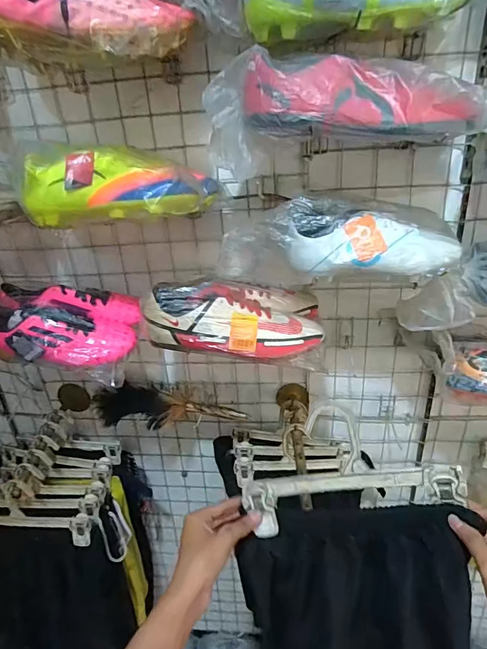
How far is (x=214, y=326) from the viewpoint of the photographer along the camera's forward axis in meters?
0.598

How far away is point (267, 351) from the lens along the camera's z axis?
60.8 cm

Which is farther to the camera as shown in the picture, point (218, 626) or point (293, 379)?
point (218, 626)

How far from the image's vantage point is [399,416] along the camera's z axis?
0.873 m

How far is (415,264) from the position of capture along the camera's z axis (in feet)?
1.783

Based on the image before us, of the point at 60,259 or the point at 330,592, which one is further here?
the point at 60,259

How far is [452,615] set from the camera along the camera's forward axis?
42.4 centimetres

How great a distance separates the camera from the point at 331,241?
564mm

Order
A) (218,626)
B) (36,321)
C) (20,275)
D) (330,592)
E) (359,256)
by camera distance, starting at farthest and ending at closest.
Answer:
(218,626) > (20,275) > (36,321) > (359,256) > (330,592)

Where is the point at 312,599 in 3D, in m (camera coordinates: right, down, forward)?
(0.081, 0.325, 0.474)

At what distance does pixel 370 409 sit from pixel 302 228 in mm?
473

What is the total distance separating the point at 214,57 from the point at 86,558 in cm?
92.9

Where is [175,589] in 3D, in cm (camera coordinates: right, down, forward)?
(-6.7, 26.0, 39.5)

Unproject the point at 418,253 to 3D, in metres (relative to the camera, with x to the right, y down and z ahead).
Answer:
(0.231, -0.094, 0.541)

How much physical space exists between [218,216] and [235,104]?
0.220 meters

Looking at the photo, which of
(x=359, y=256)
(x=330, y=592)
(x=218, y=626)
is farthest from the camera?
(x=218, y=626)

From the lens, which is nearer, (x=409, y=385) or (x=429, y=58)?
(x=429, y=58)

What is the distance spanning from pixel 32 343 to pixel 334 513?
20.28 inches

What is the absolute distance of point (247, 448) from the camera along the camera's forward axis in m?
0.853

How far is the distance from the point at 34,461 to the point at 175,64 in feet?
2.481

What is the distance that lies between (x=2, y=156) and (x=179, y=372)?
0.518 meters

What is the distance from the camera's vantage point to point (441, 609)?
0.427m

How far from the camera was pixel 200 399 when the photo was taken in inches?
35.41
